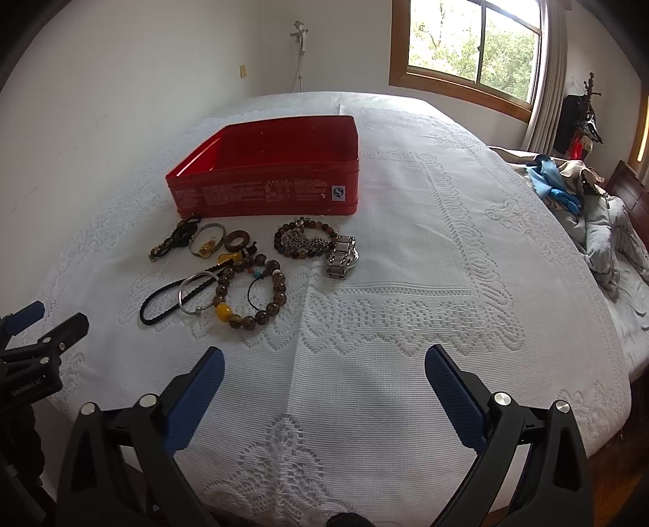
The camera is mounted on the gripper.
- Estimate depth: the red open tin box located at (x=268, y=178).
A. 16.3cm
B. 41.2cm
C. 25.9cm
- C.
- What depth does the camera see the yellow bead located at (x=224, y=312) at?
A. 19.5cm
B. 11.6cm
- A.
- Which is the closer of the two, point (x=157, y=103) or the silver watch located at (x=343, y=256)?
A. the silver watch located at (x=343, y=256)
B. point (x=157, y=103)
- A.
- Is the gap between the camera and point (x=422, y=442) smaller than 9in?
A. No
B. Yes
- B.
